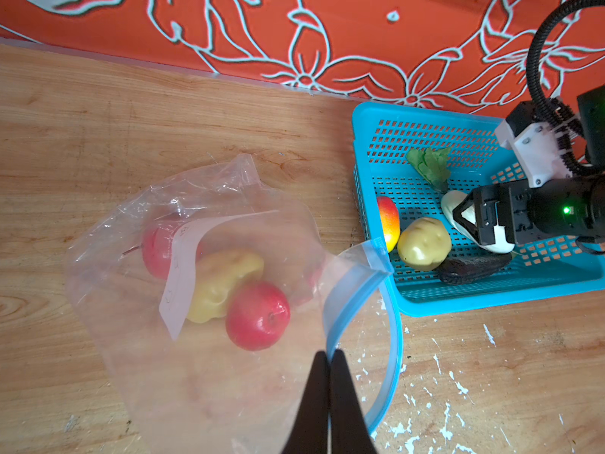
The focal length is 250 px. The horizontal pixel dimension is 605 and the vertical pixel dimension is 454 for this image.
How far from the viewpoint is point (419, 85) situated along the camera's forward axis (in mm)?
492

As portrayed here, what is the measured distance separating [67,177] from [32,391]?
0.219 m

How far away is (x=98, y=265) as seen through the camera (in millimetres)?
318

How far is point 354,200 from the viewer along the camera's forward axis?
1.337ft

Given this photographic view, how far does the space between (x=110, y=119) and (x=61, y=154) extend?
0.241 ft

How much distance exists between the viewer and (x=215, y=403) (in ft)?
0.950

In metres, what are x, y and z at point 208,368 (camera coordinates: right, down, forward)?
(-0.102, 0.146, 0.299)

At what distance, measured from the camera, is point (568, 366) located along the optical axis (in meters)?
0.367

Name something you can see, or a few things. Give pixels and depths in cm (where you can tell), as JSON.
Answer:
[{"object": "zip-top bag", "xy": [135, 314], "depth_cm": 30.7}, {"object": "teal basket", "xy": [509, 299], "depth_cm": 26.5}, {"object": "blue zipper", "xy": [351, 299]}, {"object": "mango", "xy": [388, 224]}, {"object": "white label", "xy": [182, 275]}]

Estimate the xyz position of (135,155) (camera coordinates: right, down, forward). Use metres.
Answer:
(-0.227, -0.093, 0.372)

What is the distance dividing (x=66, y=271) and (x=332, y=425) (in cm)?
36.3

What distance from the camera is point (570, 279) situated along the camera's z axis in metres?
0.327

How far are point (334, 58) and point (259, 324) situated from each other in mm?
430

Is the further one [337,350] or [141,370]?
[141,370]

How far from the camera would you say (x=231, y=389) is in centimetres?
29.6

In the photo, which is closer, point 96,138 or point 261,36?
point 96,138

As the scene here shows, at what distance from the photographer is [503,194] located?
10.54 inches

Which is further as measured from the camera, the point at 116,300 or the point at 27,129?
the point at 27,129
